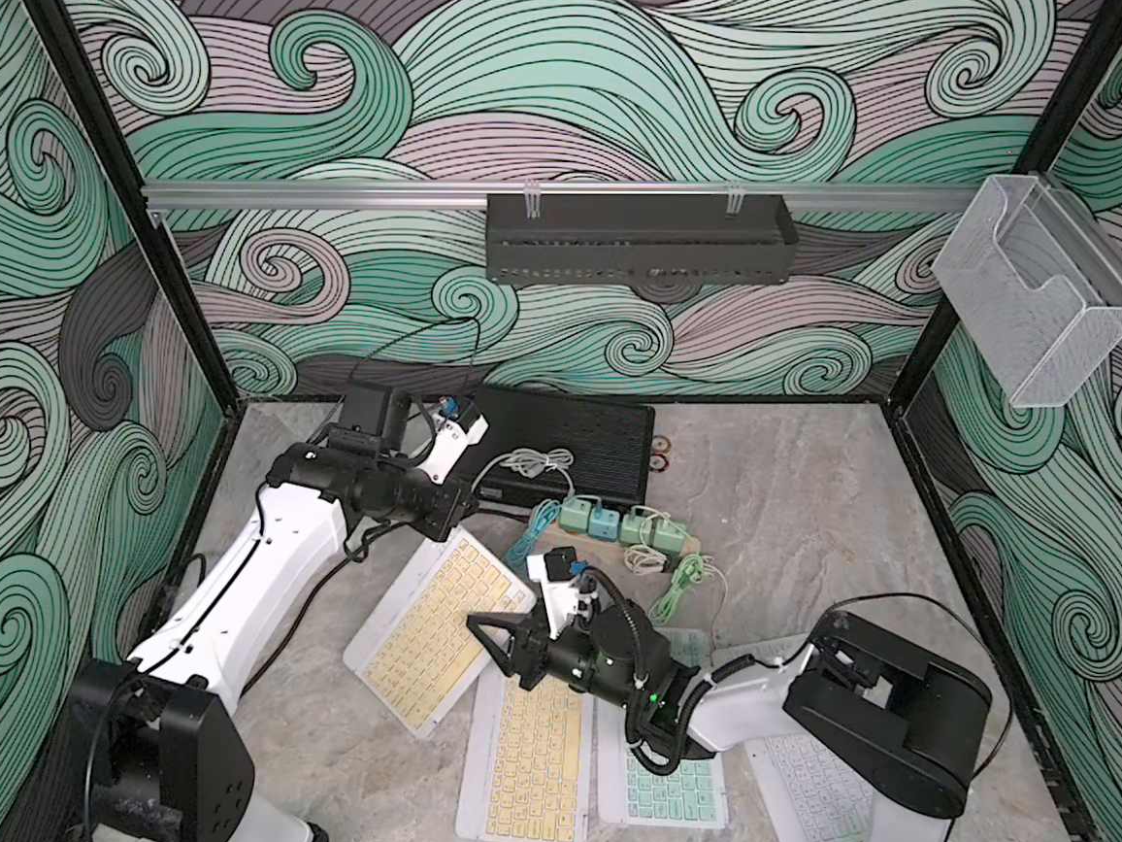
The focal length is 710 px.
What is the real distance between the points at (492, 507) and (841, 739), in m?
0.67
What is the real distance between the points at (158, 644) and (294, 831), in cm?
28.6
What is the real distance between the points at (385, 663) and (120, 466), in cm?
46.3
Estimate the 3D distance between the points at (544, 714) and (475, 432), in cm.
37.7
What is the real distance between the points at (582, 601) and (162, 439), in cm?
72.1
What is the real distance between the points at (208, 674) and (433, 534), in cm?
31.1
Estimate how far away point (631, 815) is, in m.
0.80
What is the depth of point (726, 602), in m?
0.98
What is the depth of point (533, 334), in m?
1.18
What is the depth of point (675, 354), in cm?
121.0
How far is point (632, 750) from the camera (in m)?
0.69
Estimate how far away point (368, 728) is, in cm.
87.4
